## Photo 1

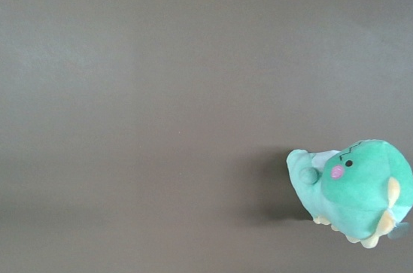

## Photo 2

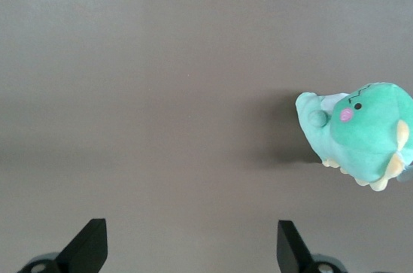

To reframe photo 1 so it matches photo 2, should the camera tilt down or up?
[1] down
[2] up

1

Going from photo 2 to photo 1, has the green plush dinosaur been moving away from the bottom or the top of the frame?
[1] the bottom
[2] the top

2

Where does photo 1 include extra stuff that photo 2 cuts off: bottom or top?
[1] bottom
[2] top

2

